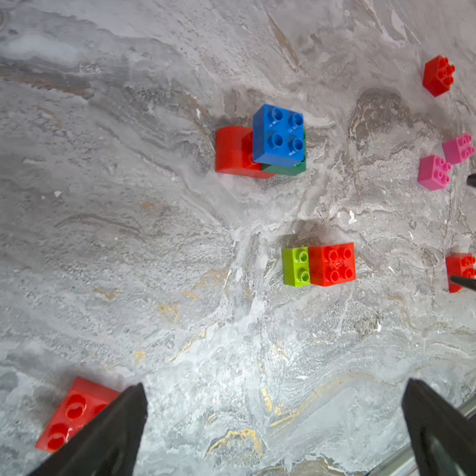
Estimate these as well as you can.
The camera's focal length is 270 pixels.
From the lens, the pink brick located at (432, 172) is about 12.9 in away.
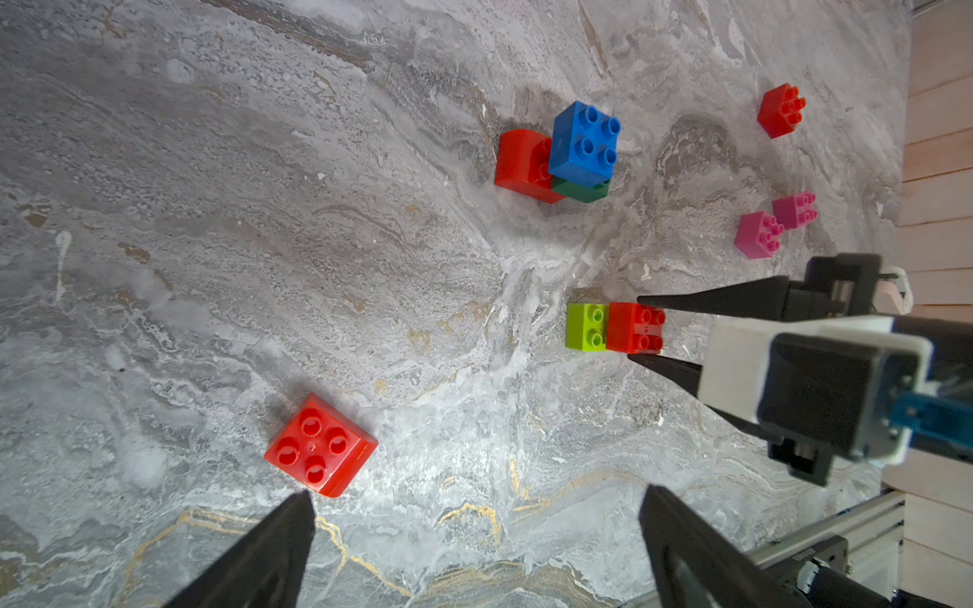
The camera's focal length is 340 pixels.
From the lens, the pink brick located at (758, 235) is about 12.4 in away.
